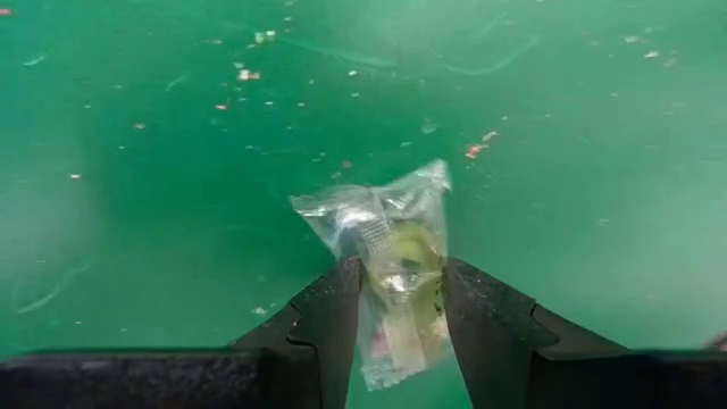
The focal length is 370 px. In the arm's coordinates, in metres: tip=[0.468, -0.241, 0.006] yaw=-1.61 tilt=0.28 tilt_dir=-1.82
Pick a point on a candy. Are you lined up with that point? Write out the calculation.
Candy: at (386, 267)
Spot straight below the gripper: (400, 272)
Gap right in the picture: about -0.005 m
Gap up in the picture: about 0.003 m
Picture right, in the arm's axes = (cos(yaw), sin(yaw)) = (cos(-1.61), sin(-1.61)) = (-0.039, -0.999)
Picture up, in the arm's axes = (-sin(yaw), cos(yaw)) = (0.999, -0.039)
Move = gap right * picture right + gap up * picture up = -0.005 * (-0.039, -0.999) + 0.003 * (0.999, -0.039) = (0.003, 0.005) m
Target = tip + move = (0.468, -0.241) + (0.003, 0.005) = (0.471, -0.236) m
Length of the move = sqrt(0.003^2 + 0.005^2) = 0.006 m
Lined up (within 0.02 m)? 0.006 < 0.02, so yes
